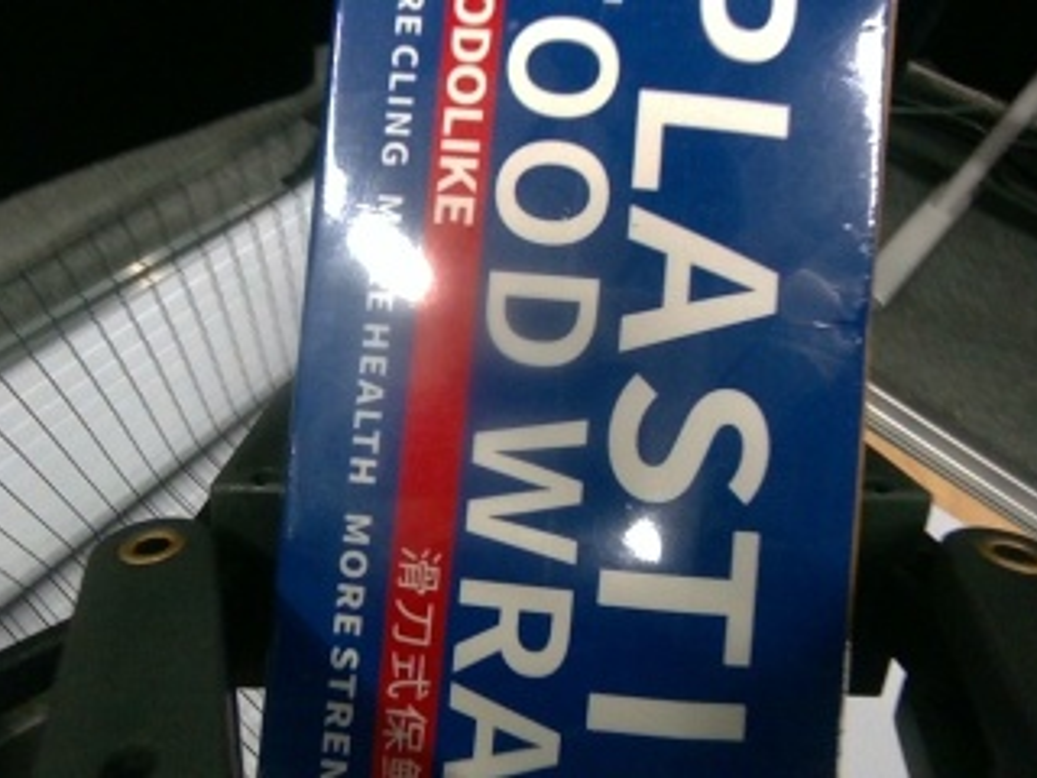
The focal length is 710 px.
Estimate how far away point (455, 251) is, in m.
0.06
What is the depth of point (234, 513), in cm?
7.1
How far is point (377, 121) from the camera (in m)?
0.06
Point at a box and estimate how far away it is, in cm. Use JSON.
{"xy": [588, 390], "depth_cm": 5.8}
